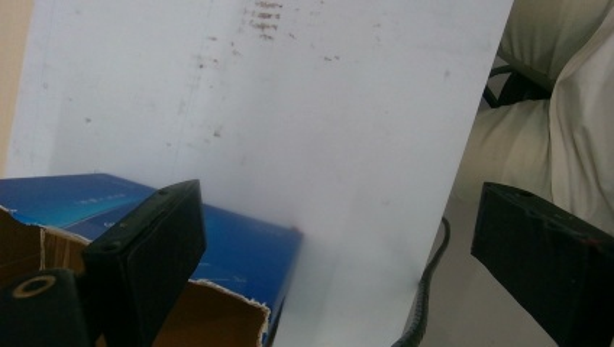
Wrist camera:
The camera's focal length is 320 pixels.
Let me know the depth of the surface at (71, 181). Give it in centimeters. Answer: Its depth is about 30.3 cm.
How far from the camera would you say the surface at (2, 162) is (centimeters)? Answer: The surface at (2, 162) sits about 37.7 cm away.
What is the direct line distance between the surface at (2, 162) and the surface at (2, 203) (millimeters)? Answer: Roughly 224 mm in a straight line.
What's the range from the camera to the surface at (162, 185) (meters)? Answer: I'd estimate 0.355 m.
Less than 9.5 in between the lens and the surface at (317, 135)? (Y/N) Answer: N
